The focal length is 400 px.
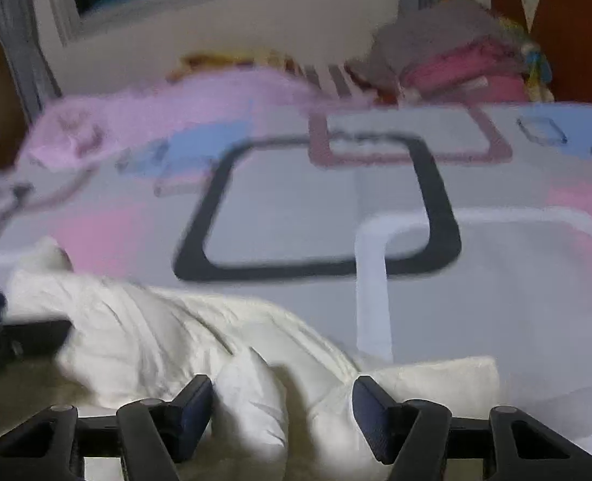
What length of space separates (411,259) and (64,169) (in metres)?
0.549

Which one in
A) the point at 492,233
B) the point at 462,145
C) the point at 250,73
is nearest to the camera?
the point at 492,233

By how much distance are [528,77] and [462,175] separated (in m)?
1.056

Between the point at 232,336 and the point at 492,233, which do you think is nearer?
the point at 232,336

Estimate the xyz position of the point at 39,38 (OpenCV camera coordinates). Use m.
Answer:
(-1.289, -1.090, 1.588)

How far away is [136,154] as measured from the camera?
566 mm

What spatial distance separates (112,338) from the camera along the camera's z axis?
0.484ft

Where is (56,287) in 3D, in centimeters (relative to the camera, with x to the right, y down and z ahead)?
(-11.4, 2.0, 16.8)

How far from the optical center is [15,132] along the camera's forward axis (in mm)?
1838

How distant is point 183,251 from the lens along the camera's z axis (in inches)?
14.75

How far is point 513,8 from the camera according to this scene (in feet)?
4.386

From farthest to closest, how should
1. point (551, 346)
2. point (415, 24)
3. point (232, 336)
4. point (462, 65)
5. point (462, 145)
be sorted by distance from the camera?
point (415, 24) → point (462, 65) → point (462, 145) → point (551, 346) → point (232, 336)

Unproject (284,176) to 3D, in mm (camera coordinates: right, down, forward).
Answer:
(-13, -72, 452)

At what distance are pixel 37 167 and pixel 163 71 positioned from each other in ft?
4.568

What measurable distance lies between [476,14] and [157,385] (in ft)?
5.278

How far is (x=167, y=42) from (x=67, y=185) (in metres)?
1.508

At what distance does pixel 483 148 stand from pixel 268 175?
26.6 cm

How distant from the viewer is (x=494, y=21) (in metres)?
1.181

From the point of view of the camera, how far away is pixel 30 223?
467mm

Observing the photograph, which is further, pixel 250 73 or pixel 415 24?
pixel 415 24

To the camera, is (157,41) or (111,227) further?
(157,41)

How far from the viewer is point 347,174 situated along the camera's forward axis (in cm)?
43.9

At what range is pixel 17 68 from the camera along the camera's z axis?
1545mm
